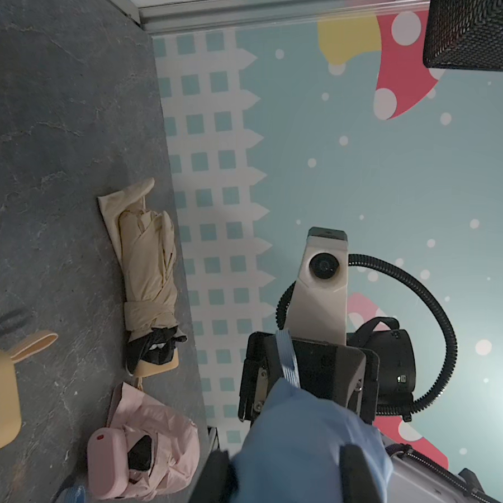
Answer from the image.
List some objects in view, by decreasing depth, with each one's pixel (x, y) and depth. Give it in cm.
beige folded umbrella: [142, 238], 41.8 cm
pink folded umbrella: [147, 449], 34.9 cm

